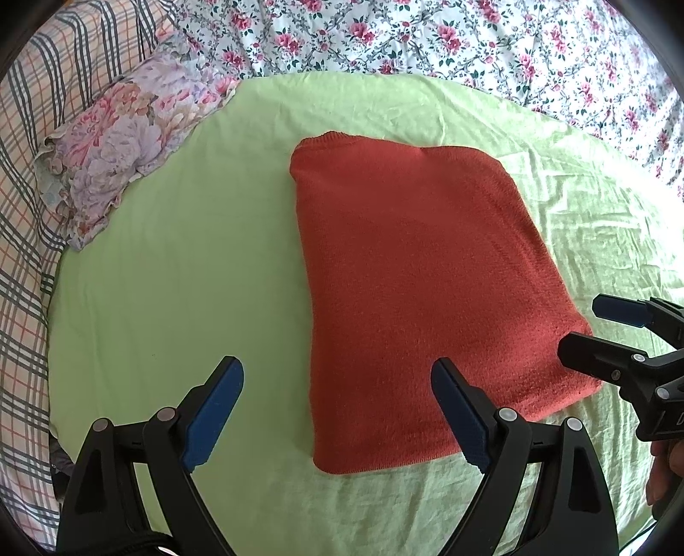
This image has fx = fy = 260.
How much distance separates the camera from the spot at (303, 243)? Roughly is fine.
About 217 mm from the camera.
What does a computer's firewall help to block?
Unauthorized network traffic
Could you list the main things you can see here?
A folded piece of knitwear, a plain sheet, floral and checked fabrics, black gripper jaws and part of a hand.
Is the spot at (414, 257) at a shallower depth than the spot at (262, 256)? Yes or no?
Yes
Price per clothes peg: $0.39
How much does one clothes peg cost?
$0.39
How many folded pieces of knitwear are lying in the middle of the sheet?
Just one
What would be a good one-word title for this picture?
Laundry
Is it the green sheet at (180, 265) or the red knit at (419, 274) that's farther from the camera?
That would be the green sheet.
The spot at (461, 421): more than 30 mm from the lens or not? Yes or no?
Yes
